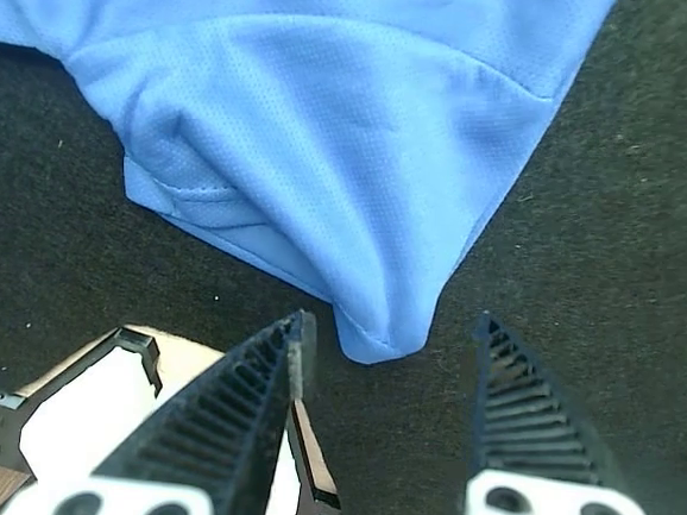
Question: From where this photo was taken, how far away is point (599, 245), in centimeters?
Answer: Approx. 18 centimeters

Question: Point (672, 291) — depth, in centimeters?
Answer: Approx. 18 centimeters

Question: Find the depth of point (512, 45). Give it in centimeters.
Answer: Approx. 15 centimeters

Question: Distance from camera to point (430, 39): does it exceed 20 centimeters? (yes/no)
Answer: No

